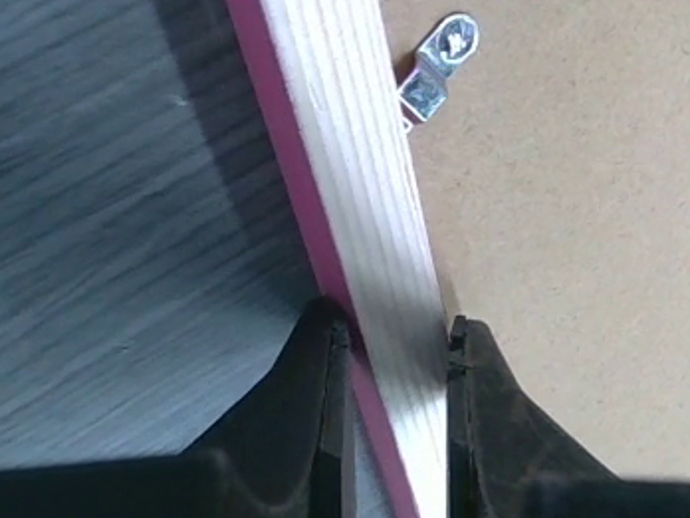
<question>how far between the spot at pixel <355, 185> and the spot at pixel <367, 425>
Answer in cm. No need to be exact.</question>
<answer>6 cm</answer>
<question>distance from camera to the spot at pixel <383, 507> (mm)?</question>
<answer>196 mm</answer>
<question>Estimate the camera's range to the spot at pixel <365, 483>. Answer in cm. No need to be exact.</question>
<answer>19 cm</answer>
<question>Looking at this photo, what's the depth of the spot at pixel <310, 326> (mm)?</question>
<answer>136 mm</answer>
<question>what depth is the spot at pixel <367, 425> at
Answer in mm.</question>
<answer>176 mm</answer>
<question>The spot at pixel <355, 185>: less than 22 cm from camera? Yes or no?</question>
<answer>Yes</answer>
